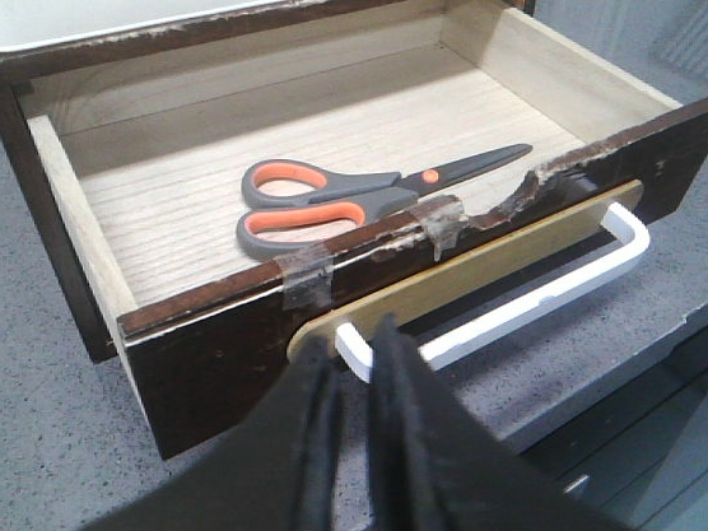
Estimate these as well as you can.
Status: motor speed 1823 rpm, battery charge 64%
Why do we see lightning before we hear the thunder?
Light travels much faster than sound, so the flash reaches us first.
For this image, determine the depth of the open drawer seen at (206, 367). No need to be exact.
223 millimetres
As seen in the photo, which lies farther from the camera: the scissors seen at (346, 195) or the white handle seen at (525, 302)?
the scissors
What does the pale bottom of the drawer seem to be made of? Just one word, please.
Wood
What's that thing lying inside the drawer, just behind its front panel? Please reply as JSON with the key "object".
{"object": "scissors"}
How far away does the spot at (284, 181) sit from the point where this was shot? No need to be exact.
362 millimetres
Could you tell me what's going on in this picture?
A worn, dark-fronted drawer with a pale interior sits open on a speckled grey surface, with a pair of grey and orange scissors inside. Its front edge is chipped and patched with clear tape, and a white handle is fixed to the front. Dark, blurry gripper fingers reach in from the bottom of the picture.
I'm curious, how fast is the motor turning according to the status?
The motor speed is 1823 rpm.
